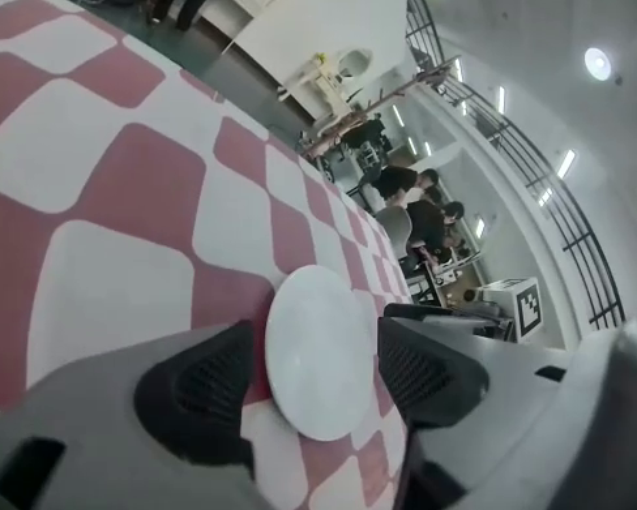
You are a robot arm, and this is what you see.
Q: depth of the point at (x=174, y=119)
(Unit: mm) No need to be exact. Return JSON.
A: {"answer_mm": 117}
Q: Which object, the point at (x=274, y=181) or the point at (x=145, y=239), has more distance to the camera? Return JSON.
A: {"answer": "point at (x=274, y=181)"}
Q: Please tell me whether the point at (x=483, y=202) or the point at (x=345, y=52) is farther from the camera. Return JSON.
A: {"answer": "point at (x=483, y=202)"}
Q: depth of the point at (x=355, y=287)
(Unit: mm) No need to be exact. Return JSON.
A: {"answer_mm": 281}
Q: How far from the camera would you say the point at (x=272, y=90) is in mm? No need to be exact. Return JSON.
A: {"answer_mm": 2282}
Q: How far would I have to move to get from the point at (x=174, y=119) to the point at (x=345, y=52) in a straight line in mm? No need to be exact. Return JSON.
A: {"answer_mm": 3631}
